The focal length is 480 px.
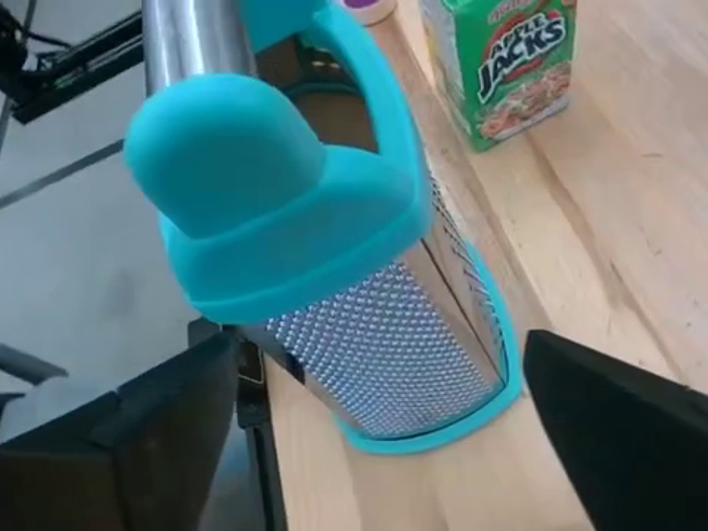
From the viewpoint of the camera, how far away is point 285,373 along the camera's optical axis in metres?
0.322

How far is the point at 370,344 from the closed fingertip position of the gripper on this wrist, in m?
0.066

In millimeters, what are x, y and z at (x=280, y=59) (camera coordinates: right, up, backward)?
(-29, 81, -186)

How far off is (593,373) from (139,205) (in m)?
1.632

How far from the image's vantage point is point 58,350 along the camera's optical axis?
134.7 cm

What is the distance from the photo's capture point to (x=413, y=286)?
15.6cm

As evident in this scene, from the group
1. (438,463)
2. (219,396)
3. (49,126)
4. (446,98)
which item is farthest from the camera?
(49,126)

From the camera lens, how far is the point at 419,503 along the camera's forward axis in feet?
0.861

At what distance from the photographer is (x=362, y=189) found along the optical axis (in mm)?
112

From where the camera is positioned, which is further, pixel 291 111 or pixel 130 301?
pixel 130 301

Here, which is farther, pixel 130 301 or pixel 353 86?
pixel 130 301

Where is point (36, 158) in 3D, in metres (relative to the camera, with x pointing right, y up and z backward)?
(-1.279, 0.430, -1.853)

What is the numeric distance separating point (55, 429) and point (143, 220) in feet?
5.140

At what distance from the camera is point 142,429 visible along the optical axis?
63 millimetres

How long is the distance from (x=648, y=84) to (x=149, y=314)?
4.145 feet

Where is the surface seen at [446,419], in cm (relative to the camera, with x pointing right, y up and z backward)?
(4.9, -8.3, -25.9)

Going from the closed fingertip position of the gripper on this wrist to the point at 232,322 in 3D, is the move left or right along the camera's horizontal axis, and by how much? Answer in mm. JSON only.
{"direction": "left", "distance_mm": 41}

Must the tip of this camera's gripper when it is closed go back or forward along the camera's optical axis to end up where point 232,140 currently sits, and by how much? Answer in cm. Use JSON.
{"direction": "back", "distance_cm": 2.0}

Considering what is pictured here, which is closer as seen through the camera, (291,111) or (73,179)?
(291,111)

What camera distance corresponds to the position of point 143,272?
4.534 ft

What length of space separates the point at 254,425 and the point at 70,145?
1917 millimetres

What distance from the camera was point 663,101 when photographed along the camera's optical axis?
324mm

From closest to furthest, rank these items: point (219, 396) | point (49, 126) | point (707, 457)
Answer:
point (707, 457), point (219, 396), point (49, 126)

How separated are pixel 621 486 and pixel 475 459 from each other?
0.201 meters

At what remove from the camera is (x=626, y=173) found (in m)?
0.310

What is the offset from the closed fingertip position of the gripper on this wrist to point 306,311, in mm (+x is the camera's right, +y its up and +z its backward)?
(-21, 5, -36)

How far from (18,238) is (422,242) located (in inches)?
76.38
